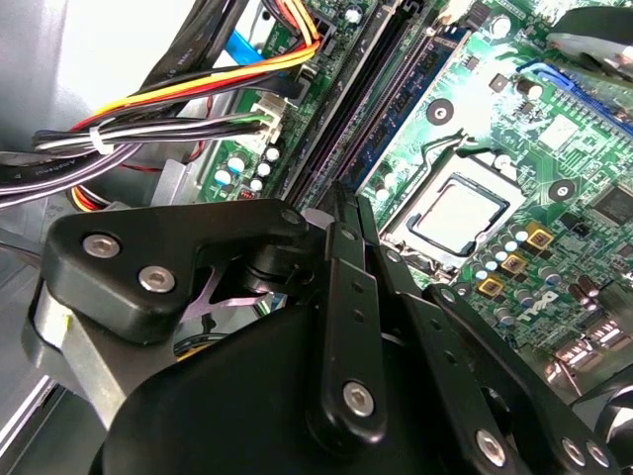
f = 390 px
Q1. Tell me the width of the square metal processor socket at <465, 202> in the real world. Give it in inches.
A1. 2.2 in

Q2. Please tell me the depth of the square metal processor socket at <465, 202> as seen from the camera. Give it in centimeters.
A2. 19.3 cm

